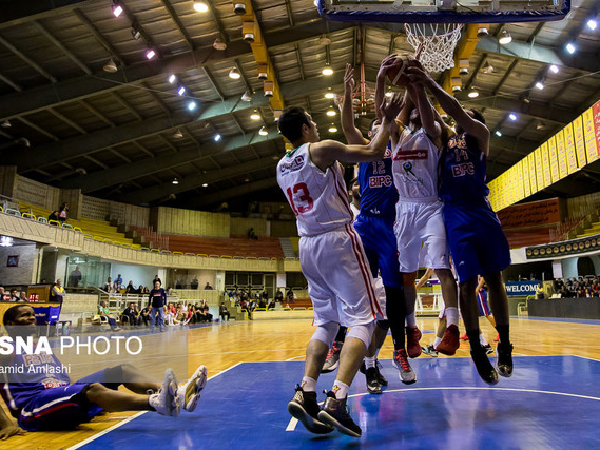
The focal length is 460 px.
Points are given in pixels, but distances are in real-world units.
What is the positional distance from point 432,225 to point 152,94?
1691 centimetres

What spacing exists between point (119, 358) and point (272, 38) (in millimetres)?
11734

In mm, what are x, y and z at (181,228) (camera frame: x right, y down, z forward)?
(-8163, 218, 31389)

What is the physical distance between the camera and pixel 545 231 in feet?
91.3

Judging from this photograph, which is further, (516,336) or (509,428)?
(516,336)

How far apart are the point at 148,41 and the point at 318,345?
14.5 metres

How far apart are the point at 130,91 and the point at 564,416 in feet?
58.5

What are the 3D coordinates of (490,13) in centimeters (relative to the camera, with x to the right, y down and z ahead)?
(147, -163, 355)

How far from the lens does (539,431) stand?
2.69 m

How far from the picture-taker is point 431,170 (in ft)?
11.9

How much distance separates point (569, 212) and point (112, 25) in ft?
86.6

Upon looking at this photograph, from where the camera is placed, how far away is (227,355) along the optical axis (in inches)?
292

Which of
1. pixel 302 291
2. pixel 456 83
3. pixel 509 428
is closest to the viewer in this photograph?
pixel 509 428

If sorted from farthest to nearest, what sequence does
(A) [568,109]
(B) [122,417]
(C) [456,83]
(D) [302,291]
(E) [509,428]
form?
(D) [302,291]
(A) [568,109]
(C) [456,83]
(B) [122,417]
(E) [509,428]

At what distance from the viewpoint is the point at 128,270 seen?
28.4 metres

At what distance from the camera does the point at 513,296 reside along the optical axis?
83.5 feet

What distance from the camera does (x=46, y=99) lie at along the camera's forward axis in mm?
15398

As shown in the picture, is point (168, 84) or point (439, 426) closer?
point (439, 426)

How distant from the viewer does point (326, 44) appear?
55.2 feet

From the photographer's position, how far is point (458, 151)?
3522 mm

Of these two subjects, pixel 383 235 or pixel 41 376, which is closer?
pixel 41 376

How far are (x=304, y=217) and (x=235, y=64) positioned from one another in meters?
15.3

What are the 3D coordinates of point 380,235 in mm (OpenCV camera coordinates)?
(688, 91, 3946)
